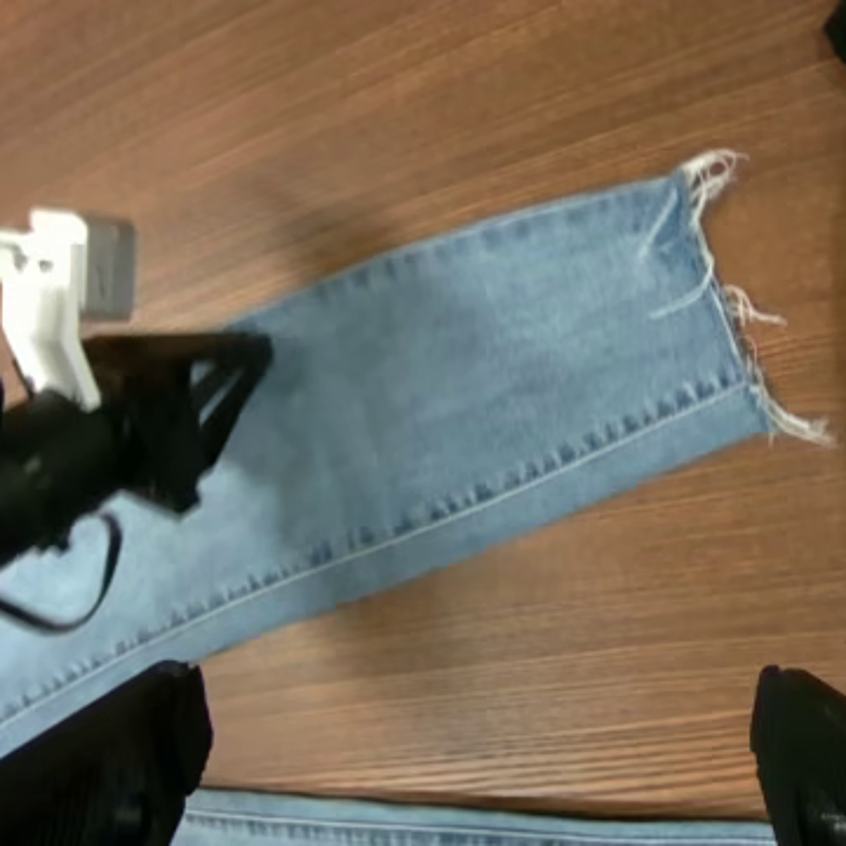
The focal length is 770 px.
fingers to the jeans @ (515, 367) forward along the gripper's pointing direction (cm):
27
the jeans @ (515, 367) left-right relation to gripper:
right
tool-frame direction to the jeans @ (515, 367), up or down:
down
